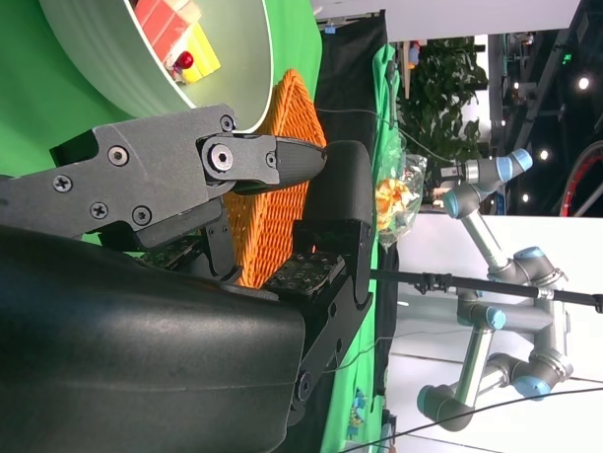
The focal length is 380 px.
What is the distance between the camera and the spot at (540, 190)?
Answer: 532cm.
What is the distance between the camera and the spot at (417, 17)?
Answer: 234cm.
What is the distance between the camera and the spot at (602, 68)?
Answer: 426cm.
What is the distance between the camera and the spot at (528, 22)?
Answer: 225cm.
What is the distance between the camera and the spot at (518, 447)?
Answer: 173cm.
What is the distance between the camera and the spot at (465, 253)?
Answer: 194cm.
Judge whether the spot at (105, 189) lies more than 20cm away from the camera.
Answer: No.
